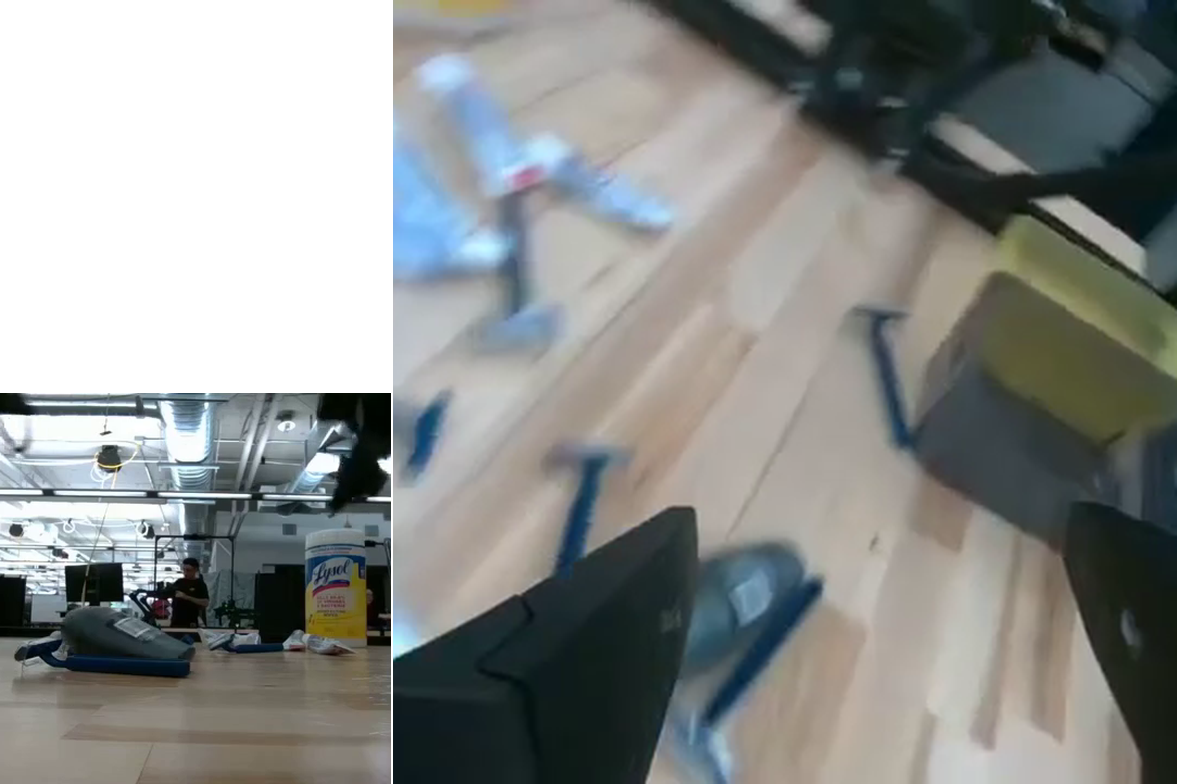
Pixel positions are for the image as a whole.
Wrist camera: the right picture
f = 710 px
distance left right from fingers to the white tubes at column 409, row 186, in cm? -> left 24.7
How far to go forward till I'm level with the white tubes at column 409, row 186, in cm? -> 31.5
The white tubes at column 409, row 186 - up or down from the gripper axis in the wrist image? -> up
